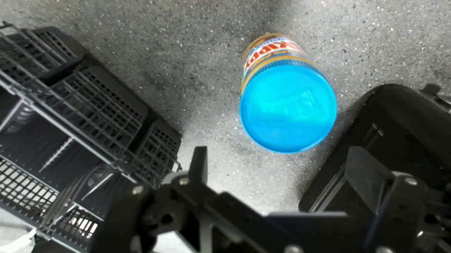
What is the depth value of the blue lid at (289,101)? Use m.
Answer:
0.180 m
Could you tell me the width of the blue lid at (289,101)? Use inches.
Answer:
2.6 in
